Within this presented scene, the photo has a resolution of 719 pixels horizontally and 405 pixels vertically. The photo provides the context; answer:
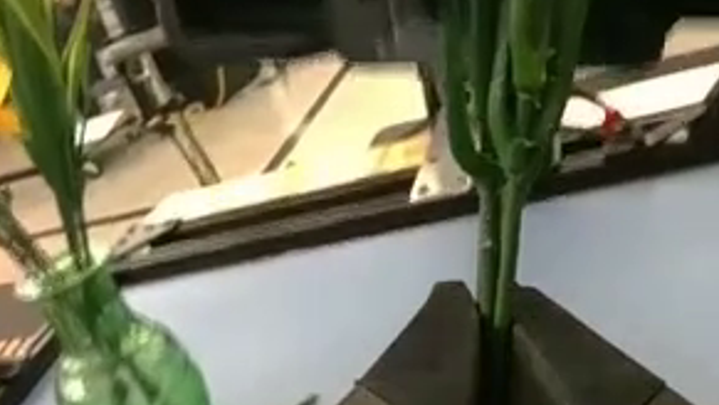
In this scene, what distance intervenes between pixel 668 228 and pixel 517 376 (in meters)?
0.44

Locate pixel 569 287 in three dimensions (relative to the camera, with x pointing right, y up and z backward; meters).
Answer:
(0.125, -0.051, -0.470)

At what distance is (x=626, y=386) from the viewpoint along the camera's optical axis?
0.07 metres

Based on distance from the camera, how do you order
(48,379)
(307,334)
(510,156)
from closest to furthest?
1. (510,156)
2. (307,334)
3. (48,379)

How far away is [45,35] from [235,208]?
1.322 ft

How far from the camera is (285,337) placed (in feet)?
1.75

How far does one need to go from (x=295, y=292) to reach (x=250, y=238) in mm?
94

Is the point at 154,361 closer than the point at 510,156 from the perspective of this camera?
No

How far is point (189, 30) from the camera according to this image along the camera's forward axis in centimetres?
17.0

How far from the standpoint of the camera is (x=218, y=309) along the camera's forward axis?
602 mm

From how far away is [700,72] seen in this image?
0.64 metres

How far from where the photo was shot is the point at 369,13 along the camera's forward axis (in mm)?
142

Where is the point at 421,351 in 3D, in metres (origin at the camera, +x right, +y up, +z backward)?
(0.006, -0.015, -0.083)

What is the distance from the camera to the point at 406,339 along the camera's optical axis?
0.284ft

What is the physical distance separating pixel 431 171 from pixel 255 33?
0.47 metres

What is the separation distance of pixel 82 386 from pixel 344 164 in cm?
36.9

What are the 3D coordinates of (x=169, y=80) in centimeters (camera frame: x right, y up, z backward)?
(-23.8, 15.5, -102.2)

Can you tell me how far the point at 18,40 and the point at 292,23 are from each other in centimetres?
20.2

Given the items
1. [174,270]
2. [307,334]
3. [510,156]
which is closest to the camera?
[510,156]

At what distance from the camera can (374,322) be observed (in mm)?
511

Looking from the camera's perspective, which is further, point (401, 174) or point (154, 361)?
point (401, 174)

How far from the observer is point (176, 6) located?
167mm
